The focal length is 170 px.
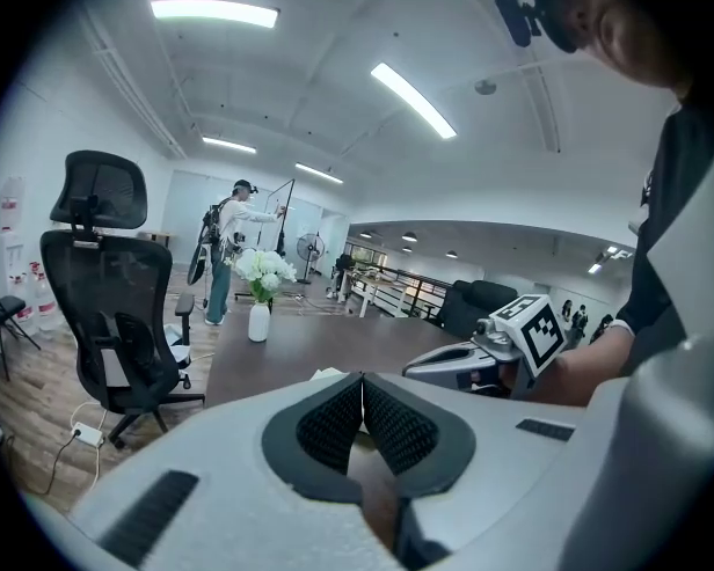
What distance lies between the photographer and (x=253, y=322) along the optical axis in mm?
492

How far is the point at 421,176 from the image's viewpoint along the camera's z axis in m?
3.254

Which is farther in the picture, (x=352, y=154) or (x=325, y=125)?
(x=352, y=154)

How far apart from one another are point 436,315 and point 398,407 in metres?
2.939

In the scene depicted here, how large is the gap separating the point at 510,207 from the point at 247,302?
434.4cm

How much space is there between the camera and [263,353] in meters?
0.454

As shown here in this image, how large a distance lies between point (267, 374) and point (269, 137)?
5.226 meters

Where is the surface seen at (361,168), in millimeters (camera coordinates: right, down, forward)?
(104, -3244, 4322)

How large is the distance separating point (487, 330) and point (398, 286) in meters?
3.216

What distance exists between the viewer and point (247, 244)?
4.058 metres

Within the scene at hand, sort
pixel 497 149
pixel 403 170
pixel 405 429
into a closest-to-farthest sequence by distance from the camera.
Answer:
pixel 405 429 → pixel 497 149 → pixel 403 170

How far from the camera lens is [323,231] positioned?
5618 millimetres

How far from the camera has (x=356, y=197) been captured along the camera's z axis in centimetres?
533.0

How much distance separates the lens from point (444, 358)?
0.209m

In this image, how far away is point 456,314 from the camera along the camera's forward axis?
1.075 metres

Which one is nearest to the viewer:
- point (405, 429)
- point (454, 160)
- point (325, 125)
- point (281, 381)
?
point (405, 429)

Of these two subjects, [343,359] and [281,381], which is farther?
[343,359]

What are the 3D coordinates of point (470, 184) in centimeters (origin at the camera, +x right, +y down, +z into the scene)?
(192.8, -173.7, 244.6)

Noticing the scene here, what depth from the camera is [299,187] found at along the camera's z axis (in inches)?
179.69

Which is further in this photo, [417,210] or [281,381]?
[417,210]

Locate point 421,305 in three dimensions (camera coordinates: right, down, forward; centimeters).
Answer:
(137.9, 42.3, 360.8)

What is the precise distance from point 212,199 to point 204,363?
4484 millimetres

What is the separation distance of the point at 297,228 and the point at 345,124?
3035mm
